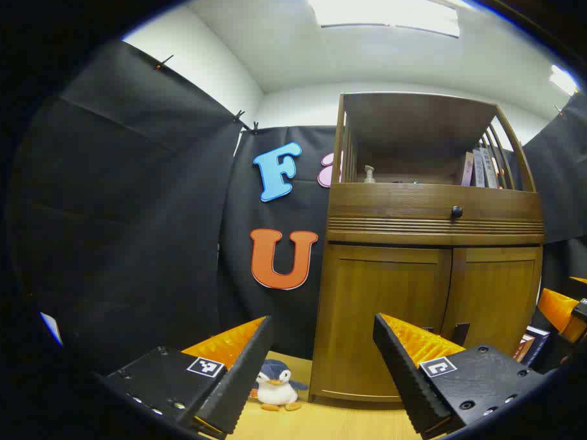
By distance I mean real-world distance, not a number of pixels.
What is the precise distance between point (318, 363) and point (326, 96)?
2.035 m

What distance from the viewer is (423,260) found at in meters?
0.324

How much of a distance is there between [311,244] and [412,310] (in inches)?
20.87

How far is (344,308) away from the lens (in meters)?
0.364

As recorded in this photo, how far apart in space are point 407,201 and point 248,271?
2.339 feet

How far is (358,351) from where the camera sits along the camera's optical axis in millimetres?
335

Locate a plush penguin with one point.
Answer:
(276, 386)

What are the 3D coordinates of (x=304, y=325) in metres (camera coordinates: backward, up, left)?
(-0.760, -0.499, -0.030)

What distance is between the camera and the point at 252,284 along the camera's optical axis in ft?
2.759

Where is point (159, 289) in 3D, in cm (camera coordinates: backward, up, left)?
(-58.1, -26.4, 49.2)

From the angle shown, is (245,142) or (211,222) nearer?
(211,222)

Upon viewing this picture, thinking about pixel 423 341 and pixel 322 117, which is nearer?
pixel 423 341

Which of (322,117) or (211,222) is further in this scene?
(322,117)

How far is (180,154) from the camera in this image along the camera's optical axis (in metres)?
0.703

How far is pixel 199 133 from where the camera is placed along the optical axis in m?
0.777

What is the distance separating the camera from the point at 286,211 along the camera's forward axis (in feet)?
2.883

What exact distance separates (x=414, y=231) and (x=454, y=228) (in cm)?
8.6

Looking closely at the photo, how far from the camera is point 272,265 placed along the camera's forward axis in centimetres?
83.9
